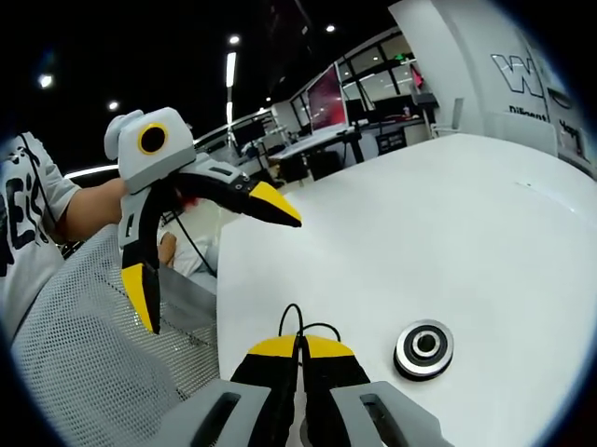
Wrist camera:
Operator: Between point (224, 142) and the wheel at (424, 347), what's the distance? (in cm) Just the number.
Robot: 488
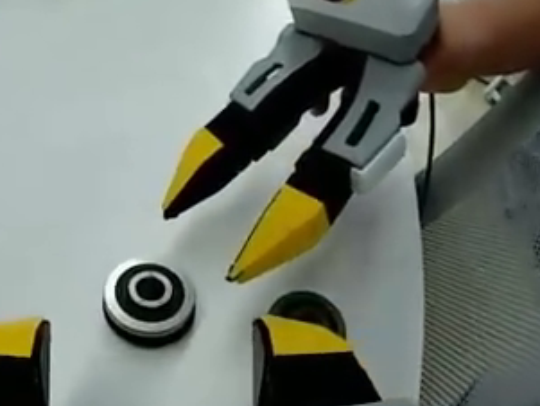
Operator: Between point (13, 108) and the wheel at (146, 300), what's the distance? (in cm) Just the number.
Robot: 21
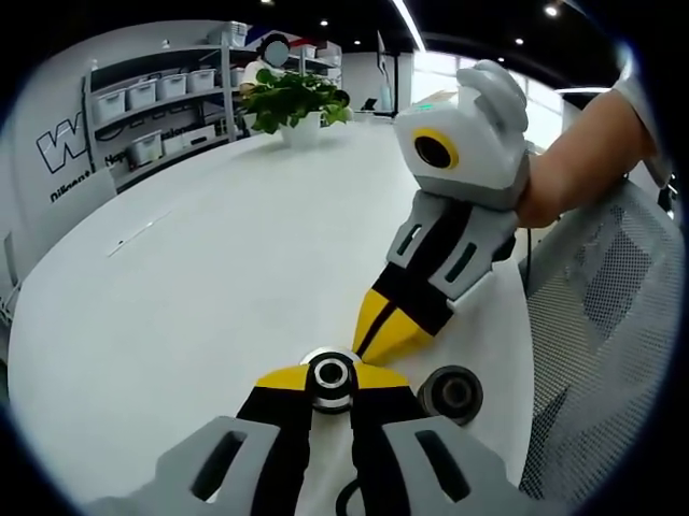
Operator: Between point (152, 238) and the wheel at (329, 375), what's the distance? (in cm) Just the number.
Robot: 36
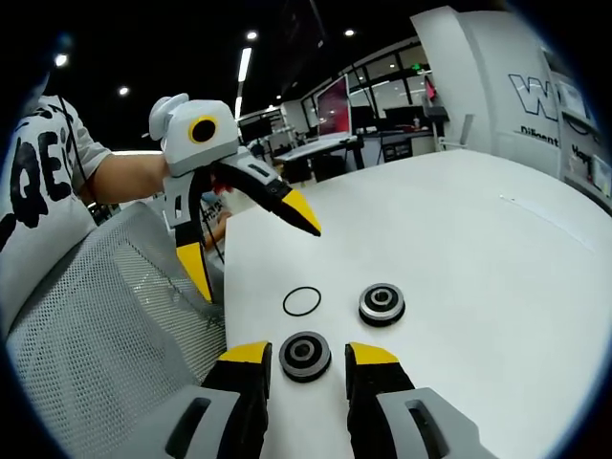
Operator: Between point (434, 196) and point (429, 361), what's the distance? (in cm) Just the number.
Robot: 35
